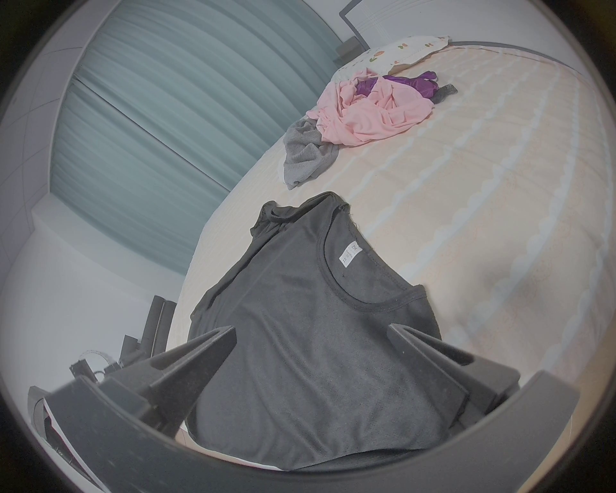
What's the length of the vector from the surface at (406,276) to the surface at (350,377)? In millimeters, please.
~113 mm
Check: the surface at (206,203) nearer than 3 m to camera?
yes
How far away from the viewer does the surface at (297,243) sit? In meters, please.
~0.28 m
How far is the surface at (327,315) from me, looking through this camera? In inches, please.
~7 in
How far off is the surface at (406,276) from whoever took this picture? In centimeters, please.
~15 cm
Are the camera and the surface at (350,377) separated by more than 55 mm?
yes
